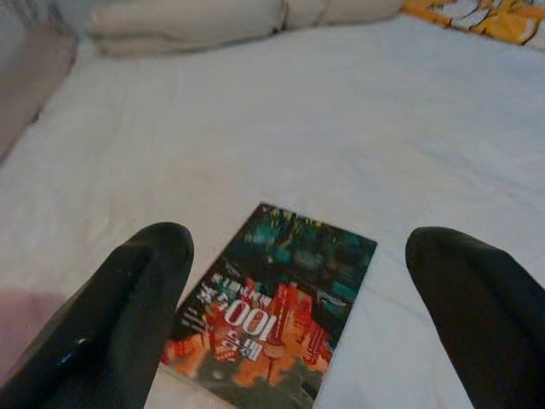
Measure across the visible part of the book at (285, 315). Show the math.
Real size ≈ 14.2 cm
Opposite edges: (199, 282), (339, 337)
Size in the image = √((339 − 199)² + (337 − 282)²) = 150 px
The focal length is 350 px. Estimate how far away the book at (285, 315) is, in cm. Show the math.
Depth = focal length × real size ÷ size in the image = 350 × 14.2 ÷ 150 = 33.1 cm
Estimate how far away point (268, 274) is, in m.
0.344
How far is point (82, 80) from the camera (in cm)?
79.6
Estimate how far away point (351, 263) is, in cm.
35.1
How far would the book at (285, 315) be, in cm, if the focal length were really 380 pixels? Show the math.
Depth = focal length × real size ÷ size in the image = 380 × 14.2 ÷ 150 = 36.0 cm
